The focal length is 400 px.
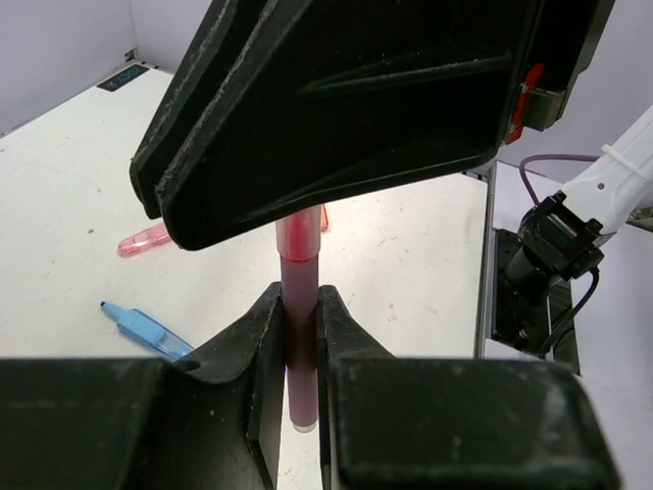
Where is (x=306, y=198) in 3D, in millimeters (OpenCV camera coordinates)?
(-3, -11, 88)

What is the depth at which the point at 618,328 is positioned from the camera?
53.2cm

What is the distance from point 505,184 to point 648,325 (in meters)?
0.29

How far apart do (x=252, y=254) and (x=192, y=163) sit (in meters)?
0.44

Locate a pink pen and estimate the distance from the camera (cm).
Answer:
[299, 254], 11.0 cm

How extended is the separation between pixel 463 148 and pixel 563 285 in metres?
0.56

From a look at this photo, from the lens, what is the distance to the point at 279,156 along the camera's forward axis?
0.263ft

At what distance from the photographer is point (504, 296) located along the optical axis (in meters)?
0.52

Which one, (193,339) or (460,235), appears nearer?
(193,339)

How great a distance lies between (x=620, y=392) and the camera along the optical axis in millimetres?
466

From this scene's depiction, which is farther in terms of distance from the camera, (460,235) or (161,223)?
(460,235)

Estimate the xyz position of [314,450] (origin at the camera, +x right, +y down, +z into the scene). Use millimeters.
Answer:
(-4, 186, 367)

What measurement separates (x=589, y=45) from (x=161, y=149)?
9.8cm

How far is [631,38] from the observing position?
1.824 feet

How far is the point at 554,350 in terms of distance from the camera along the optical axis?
1.616 feet

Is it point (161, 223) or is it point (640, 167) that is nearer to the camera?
point (640, 167)

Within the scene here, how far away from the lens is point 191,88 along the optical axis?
0.08m

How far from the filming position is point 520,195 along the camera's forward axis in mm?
682
